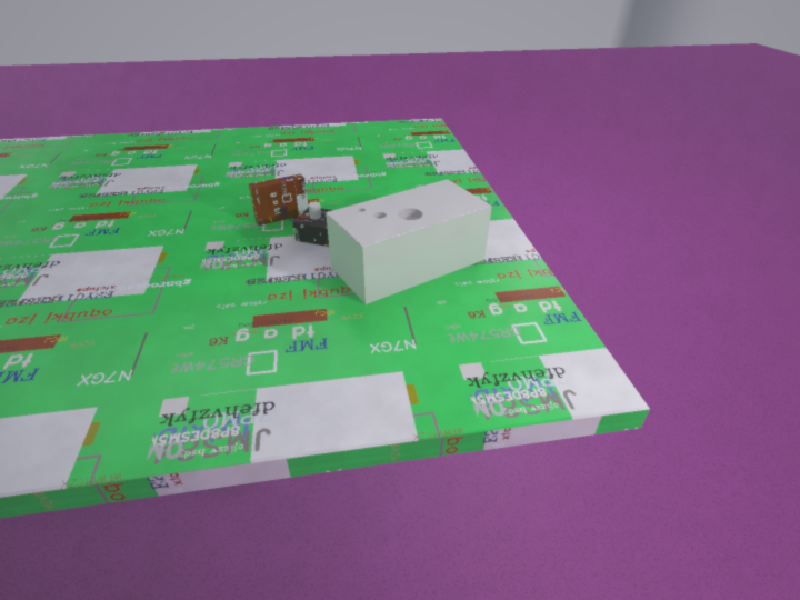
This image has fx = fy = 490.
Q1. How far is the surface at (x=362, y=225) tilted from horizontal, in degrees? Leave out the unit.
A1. 0

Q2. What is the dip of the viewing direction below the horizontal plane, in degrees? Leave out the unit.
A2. 38

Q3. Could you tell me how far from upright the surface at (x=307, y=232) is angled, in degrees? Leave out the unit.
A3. 0

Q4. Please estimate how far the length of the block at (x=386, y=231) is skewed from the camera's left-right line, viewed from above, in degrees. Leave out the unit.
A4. 32

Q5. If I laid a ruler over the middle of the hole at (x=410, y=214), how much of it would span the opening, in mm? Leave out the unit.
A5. 28

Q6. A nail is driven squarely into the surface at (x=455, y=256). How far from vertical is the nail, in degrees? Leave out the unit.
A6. 90

